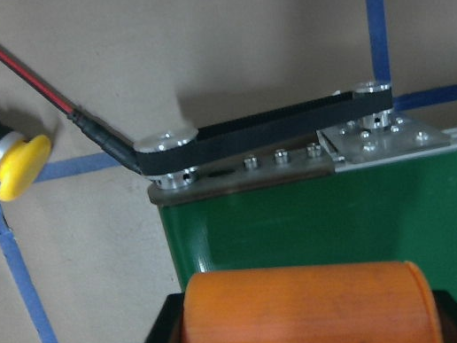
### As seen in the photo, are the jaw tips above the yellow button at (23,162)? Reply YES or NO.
NO.

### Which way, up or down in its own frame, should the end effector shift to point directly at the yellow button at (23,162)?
The gripper should go up.

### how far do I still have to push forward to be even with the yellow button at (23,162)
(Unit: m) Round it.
Around 0.05 m forward.

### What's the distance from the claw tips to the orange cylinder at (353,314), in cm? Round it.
Distance is 4 cm.

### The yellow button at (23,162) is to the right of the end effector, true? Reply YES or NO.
NO

